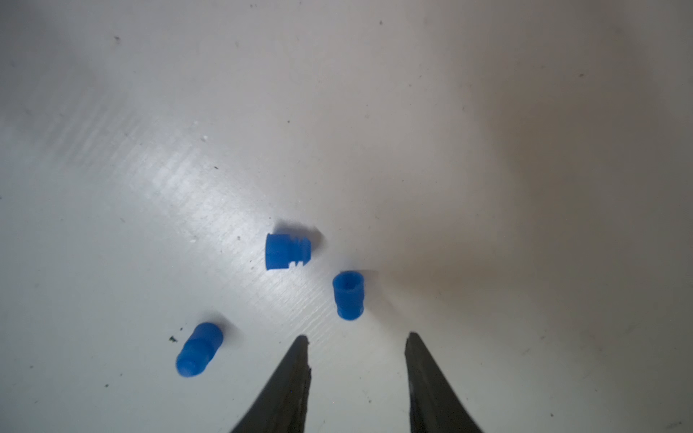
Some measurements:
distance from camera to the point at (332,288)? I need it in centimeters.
13.4

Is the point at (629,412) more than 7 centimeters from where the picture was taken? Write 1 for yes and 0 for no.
1

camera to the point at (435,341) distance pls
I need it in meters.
0.148

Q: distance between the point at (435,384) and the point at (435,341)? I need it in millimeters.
86

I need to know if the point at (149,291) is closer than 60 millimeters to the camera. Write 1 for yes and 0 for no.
0

